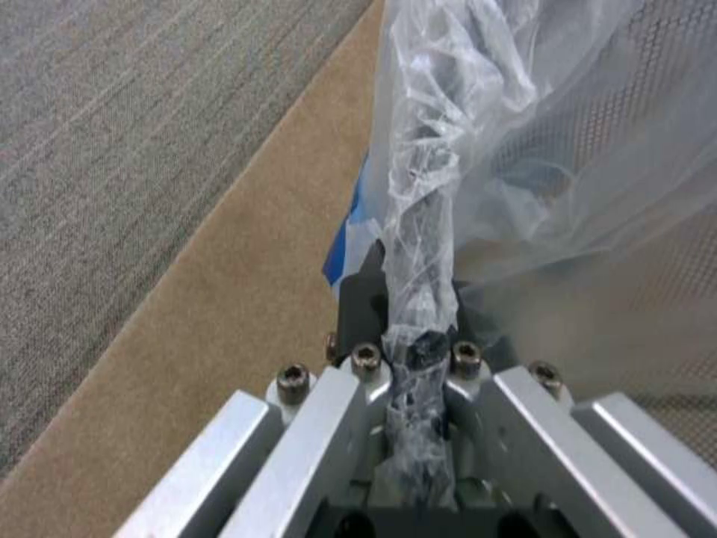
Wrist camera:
Measured point to point, the surface at <342, 208> and the surface at <223, 297> are 19.9 cm apart.
The distance from the camera to the surface at <567, 226> comes out to 20.3 cm.
The depth of the surface at <246, 335> is 45.4 cm.
In camera coordinates, the surface at <223, 297> has a depth of 46.8 cm.
The range offset of the surface at <342, 208> beyond the surface at <238, 380> is 12.3 cm.
Measured from the camera, the closer of the surface at <196, 68> and the surface at <186, 335> is the surface at <186, 335>.
Straight-line distance, the surface at <567, 226> to the surface at <238, 380>: 36.7 cm.
